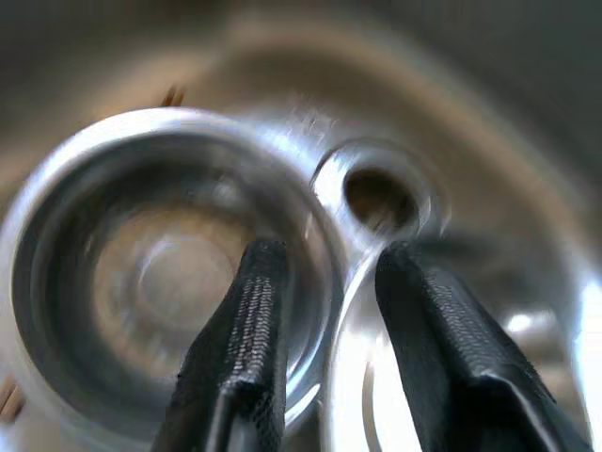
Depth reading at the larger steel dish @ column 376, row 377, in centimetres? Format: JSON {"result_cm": 21}
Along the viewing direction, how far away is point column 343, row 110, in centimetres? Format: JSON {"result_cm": 31}
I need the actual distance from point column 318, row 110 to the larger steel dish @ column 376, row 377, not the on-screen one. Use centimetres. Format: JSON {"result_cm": 20}
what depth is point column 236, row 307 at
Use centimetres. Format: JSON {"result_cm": 7}
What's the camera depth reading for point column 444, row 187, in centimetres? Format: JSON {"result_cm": 30}
